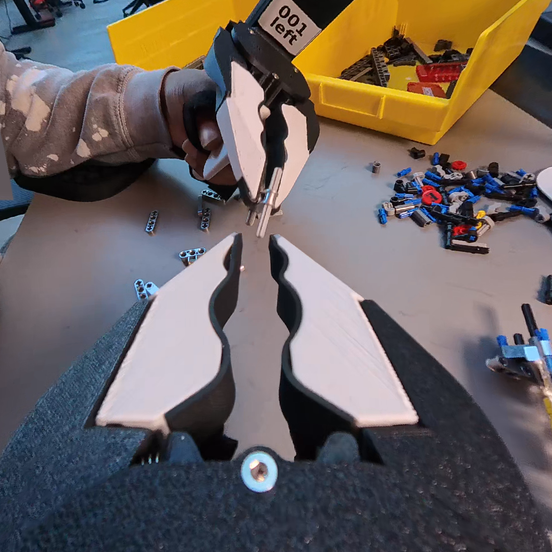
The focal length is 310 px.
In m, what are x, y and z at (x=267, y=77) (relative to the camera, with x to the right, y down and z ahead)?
(-0.008, -0.139, 0.217)

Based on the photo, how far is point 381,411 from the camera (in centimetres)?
6.7

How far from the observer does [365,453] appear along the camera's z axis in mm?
63

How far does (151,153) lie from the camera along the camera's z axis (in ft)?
1.06

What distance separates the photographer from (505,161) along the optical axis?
31.6cm

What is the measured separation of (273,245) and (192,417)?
77 mm

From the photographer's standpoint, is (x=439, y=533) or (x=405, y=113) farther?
(x=405, y=113)

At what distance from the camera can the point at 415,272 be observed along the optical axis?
0.810ft

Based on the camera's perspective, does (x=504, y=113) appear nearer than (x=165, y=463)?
No

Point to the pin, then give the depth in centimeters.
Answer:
(263,221), 16.1 centimeters

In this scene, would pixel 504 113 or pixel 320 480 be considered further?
pixel 504 113

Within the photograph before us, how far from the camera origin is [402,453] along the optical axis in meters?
0.06

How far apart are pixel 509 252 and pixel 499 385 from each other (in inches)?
4.39

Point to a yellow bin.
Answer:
[350,100]

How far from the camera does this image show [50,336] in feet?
0.78

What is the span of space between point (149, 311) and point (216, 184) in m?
0.21

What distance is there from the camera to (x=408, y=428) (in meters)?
0.07

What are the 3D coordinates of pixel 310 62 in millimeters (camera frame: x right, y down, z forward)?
(41, -279, 406)
